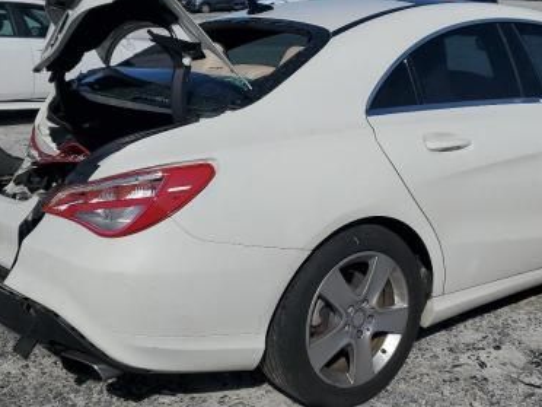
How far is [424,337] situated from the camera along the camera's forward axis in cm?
389

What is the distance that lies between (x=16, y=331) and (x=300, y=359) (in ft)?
3.32

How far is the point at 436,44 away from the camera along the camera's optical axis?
3508 mm

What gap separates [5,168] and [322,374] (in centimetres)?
165

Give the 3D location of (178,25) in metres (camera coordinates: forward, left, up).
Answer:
(3.15, 0.35, 0.68)

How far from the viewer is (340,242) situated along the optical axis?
2.98 m

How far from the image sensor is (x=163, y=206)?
270 cm

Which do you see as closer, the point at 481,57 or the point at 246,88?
the point at 246,88

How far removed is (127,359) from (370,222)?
1.02m

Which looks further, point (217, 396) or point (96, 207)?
point (217, 396)

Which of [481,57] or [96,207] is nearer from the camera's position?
[96,207]

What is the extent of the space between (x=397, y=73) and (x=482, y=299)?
43.3 inches

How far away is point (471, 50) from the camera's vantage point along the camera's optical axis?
3715 millimetres

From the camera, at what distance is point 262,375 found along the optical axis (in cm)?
351

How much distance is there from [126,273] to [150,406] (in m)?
0.86

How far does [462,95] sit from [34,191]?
184 cm

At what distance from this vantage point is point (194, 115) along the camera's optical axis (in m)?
3.08

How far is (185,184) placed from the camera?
2.73m

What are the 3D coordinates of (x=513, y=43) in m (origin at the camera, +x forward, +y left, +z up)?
(3.82, -1.16, 0.76)

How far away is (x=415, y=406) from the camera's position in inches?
128

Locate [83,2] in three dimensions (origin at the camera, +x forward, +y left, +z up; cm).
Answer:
(297, 67, 72)
